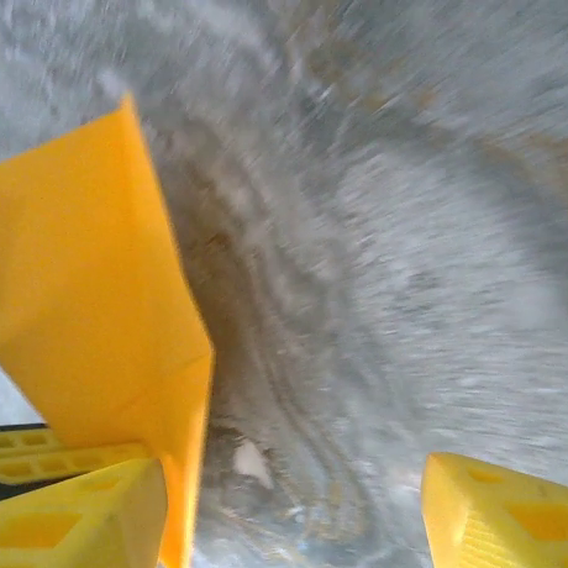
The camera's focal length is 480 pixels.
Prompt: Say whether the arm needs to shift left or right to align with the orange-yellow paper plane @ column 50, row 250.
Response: Hmm, left.

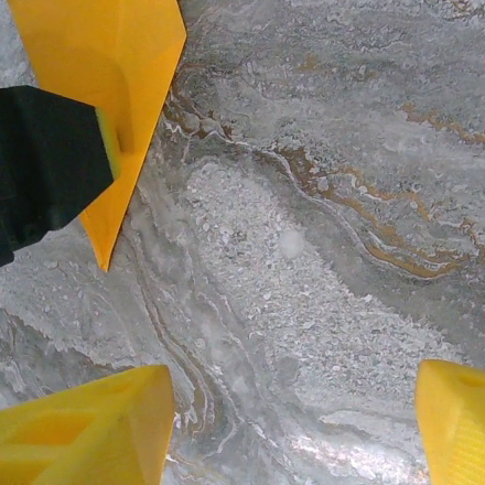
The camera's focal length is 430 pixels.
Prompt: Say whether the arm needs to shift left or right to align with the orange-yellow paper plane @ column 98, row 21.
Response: Hmm, left.

